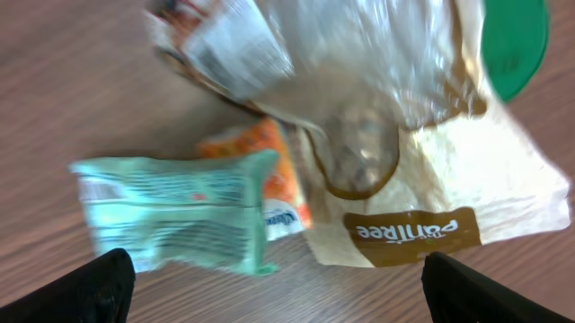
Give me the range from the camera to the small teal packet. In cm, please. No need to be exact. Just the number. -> 18
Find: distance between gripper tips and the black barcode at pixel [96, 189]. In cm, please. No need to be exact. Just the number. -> 14
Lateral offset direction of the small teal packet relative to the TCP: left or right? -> left
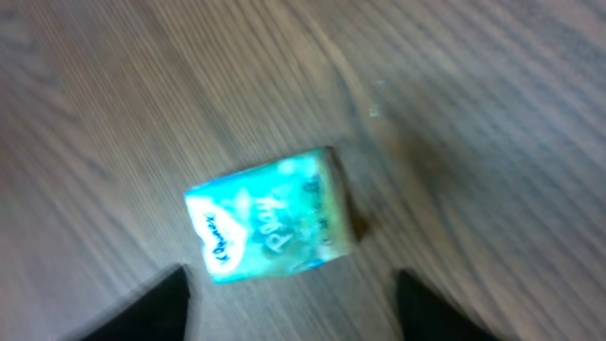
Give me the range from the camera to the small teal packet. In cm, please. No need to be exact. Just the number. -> 14
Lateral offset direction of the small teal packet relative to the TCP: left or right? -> left
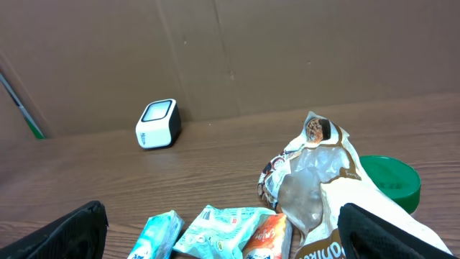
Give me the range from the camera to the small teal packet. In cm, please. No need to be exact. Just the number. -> 28
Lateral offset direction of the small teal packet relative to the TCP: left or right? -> left
